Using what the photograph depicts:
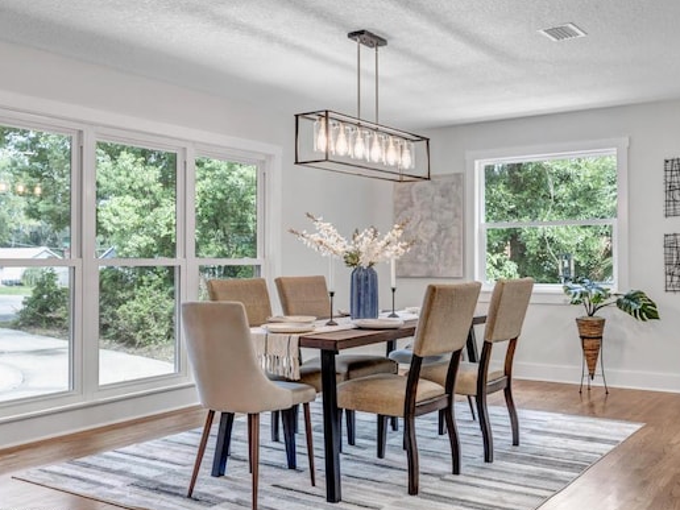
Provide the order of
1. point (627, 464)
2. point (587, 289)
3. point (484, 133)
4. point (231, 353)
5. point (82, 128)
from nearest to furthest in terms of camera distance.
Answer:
1. point (231, 353)
2. point (627, 464)
3. point (82, 128)
4. point (587, 289)
5. point (484, 133)

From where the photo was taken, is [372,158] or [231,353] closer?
[231,353]

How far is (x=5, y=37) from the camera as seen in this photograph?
4.02 m

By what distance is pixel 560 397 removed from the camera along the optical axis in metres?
5.53

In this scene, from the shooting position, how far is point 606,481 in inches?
132

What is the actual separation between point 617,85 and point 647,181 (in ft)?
3.52

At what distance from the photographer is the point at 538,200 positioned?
6504 millimetres

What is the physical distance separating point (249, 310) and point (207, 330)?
130cm

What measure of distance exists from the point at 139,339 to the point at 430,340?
2604 mm

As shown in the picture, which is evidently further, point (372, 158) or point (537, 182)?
point (537, 182)

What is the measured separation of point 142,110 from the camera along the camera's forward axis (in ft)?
16.1

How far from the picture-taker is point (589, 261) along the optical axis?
6243 millimetres

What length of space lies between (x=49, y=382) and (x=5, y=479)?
102 centimetres

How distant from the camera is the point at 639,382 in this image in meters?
5.90

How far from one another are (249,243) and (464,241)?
2192 millimetres

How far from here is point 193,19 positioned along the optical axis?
3.73 metres

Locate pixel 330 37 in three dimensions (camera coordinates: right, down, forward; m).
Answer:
(-0.06, -1.26, 4.04)

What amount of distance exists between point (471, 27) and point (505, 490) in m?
2.45

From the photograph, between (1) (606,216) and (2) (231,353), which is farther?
(1) (606,216)

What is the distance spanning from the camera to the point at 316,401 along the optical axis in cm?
511

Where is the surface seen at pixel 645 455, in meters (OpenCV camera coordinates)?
(1.67, 1.10, 3.82)

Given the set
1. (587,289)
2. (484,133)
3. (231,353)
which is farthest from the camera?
(484,133)

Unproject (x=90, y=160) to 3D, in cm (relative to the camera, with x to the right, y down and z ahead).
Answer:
(-165, -63, 459)
